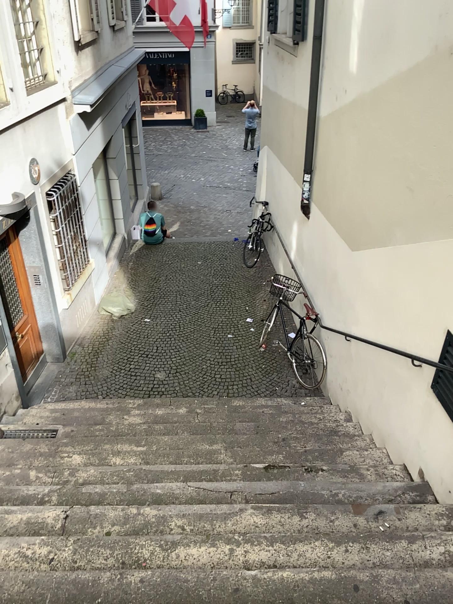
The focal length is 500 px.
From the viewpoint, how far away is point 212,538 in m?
2.71

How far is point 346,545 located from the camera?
102 inches

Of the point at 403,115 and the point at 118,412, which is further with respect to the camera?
the point at 118,412

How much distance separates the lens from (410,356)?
364cm

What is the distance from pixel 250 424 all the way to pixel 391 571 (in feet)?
7.74

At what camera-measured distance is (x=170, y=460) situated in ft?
12.6

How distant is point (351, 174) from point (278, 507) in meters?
3.13

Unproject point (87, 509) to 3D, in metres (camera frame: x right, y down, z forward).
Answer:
(-0.82, 1.27, 2.97)

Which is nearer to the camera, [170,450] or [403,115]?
[403,115]

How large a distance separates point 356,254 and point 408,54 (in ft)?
5.94

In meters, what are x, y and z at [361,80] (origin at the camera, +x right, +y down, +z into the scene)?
(1.17, -1.86, 4.34)

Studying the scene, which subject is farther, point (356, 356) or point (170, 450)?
point (356, 356)

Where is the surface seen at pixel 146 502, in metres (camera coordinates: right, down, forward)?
(-0.49, 1.28, 3.10)

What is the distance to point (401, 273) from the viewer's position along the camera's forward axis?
3.76 meters

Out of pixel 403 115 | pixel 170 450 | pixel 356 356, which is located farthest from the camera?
pixel 356 356

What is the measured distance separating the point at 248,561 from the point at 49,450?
2.17m

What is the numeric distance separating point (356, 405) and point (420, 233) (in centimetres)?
201

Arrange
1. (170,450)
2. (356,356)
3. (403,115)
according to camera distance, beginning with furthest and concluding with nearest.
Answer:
(356,356), (170,450), (403,115)

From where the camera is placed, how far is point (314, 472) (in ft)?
11.8

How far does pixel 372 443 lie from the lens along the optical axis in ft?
14.2

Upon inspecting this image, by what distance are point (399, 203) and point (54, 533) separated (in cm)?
314

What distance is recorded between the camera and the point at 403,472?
3.64 meters

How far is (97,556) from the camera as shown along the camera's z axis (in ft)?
8.16
